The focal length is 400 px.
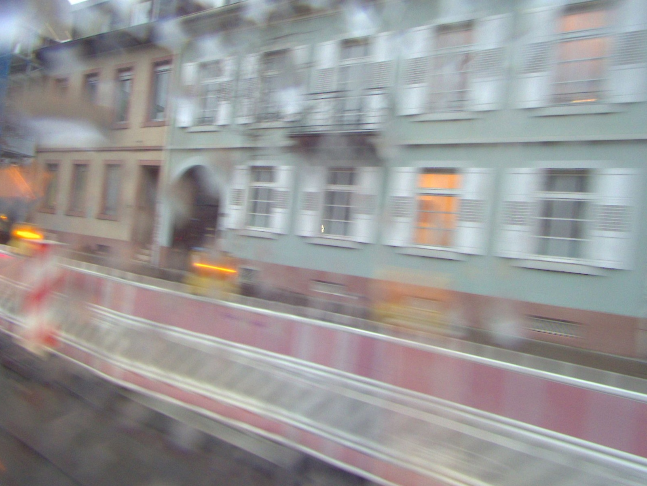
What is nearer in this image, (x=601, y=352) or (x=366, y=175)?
(x=601, y=352)

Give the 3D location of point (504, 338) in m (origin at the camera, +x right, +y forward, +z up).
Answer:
(3.95, 8.67, -2.01)

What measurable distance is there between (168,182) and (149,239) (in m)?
2.65

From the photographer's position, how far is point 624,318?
8043mm

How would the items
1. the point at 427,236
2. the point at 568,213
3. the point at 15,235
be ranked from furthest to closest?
the point at 427,236, the point at 568,213, the point at 15,235

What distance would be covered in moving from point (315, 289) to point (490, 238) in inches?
189

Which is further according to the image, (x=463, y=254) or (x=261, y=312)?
(x=463, y=254)

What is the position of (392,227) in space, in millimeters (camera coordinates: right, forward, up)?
(1796, 10400, 386)

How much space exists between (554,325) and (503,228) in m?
2.28

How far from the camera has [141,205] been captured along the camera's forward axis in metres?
15.5

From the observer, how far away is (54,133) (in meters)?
18.3

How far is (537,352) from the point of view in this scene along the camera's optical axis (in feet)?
27.6

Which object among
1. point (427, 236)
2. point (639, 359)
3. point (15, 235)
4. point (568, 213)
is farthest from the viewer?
point (427, 236)

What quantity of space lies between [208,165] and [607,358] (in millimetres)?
12083

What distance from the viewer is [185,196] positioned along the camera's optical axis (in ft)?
47.3

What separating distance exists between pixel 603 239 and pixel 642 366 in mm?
2438

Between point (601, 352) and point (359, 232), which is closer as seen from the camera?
point (601, 352)

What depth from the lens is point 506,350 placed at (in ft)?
24.7

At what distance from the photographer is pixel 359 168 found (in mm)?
11034

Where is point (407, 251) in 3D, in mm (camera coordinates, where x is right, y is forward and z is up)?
(2133, 10179, -210)

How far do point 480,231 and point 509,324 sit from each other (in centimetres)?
214

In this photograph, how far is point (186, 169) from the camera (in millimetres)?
14164

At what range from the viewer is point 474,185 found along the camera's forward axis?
953cm
